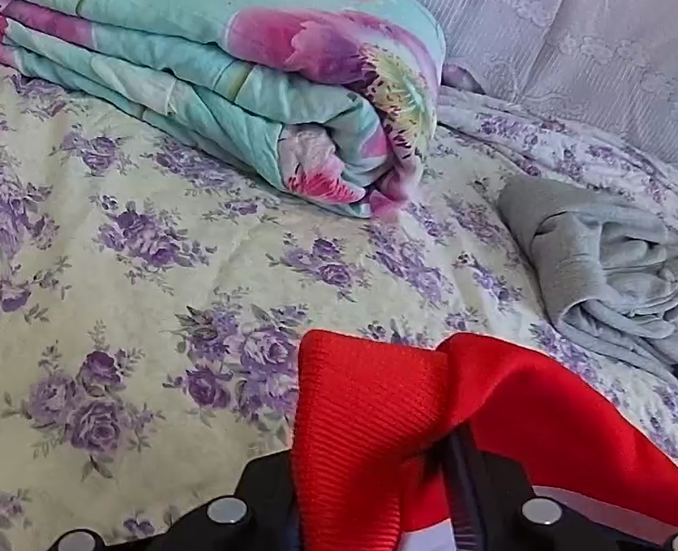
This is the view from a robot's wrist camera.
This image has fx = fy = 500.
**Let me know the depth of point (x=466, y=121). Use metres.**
Depth: 0.615 m.

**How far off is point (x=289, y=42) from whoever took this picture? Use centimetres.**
Estimated at 30.0 cm.

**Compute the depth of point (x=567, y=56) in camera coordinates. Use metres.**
Estimated at 0.623 m.

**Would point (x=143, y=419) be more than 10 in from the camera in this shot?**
No

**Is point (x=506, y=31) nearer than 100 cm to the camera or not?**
Yes

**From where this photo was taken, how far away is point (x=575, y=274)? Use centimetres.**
Estimated at 38.2 cm.

